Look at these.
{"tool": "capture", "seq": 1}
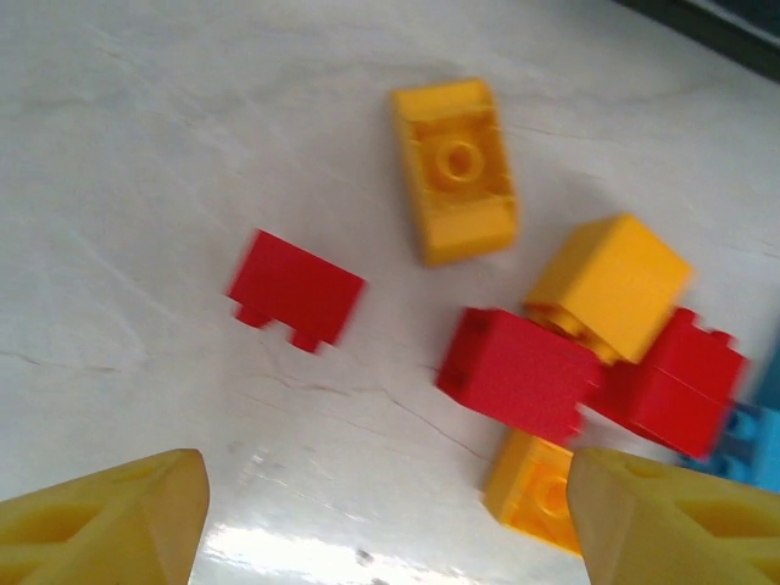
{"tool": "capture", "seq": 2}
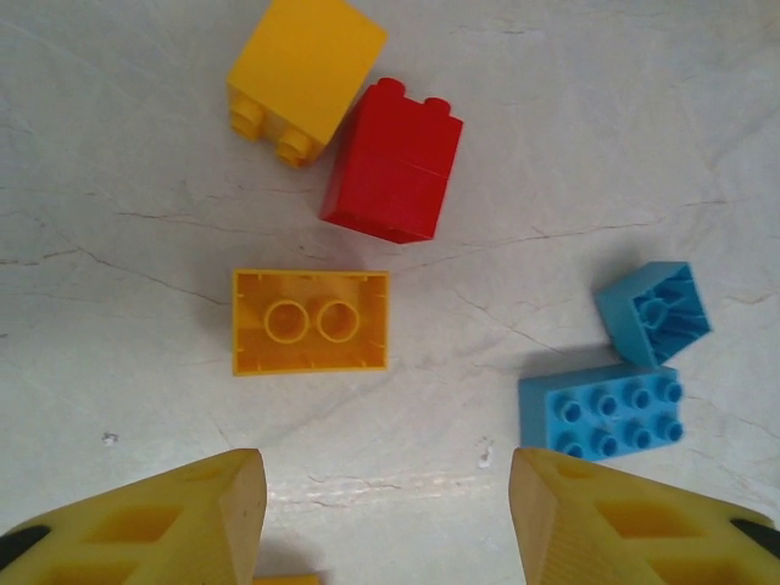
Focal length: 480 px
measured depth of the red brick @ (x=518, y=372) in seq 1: 0.147 m.
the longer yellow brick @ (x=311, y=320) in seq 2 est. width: 0.031 m.
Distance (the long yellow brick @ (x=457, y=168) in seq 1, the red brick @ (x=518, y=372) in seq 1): 0.070 m.
